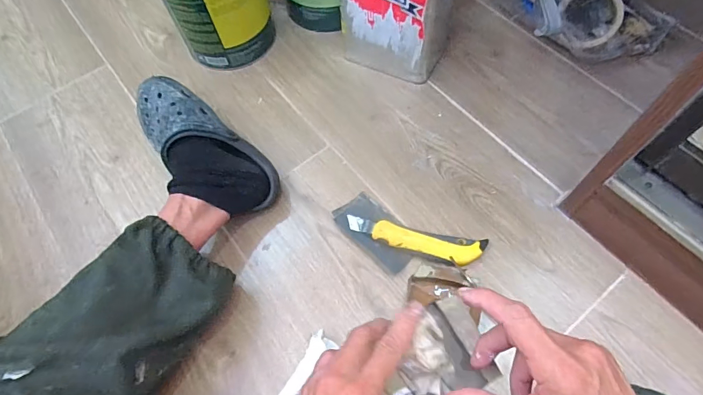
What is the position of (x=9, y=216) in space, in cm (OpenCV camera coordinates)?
(-51.0, 2.8, 61.6)

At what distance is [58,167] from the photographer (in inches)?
25.36

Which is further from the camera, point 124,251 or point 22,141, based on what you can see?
point 22,141

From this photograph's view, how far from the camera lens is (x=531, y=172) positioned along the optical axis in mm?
606

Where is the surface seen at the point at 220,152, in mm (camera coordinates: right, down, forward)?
(-171, -59, 538)

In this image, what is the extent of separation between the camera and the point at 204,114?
0.587 meters

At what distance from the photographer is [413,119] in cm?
65.5

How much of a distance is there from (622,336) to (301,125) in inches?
20.52

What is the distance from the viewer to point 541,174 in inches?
23.69

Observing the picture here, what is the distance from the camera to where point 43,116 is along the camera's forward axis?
27.45 inches

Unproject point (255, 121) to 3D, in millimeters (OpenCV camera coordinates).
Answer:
(-157, -125, 672)

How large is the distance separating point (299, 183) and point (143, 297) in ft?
0.854

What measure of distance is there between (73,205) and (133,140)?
0.129 metres

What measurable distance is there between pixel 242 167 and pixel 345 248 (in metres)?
0.176

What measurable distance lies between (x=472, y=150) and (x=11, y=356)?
58.9 cm

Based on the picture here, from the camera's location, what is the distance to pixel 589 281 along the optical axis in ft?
1.730

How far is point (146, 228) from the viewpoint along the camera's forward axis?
1.542 ft

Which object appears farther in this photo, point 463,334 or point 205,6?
point 205,6

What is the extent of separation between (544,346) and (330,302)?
0.321 meters

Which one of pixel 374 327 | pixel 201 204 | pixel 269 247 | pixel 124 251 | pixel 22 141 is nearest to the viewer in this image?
pixel 374 327

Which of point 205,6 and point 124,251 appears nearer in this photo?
point 124,251

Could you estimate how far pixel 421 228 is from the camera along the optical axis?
1.875 feet

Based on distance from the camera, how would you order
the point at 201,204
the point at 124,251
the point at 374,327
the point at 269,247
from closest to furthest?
the point at 374,327 < the point at 124,251 < the point at 201,204 < the point at 269,247
